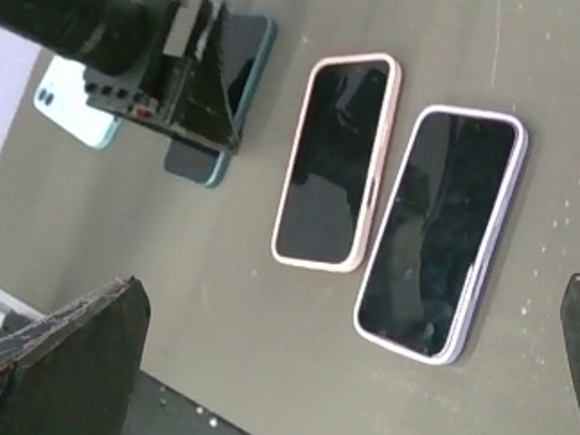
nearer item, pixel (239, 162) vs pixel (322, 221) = pixel (322, 221)
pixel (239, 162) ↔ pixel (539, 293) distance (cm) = 27
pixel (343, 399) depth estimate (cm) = 44
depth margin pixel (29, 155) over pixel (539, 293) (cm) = 40
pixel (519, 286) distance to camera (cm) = 39
